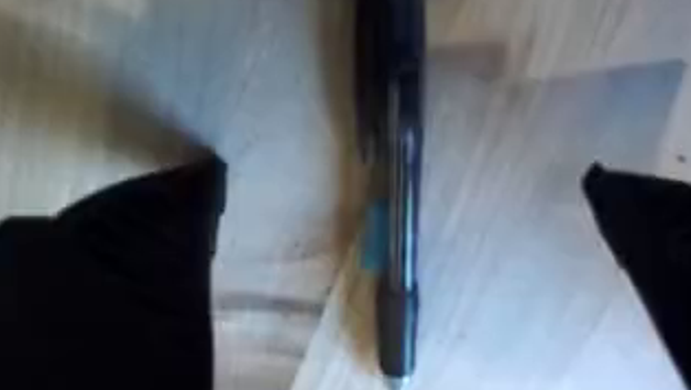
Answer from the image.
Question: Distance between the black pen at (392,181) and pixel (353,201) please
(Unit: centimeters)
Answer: 1.3 centimeters

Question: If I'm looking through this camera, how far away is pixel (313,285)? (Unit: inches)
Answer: 9.2 inches

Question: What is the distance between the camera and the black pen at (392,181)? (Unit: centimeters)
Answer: 21.5 centimeters

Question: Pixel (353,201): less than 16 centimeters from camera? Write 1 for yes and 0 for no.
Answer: 0

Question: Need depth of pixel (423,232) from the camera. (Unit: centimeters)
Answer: 23.4 centimeters

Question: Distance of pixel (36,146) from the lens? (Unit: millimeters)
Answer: 185 millimeters

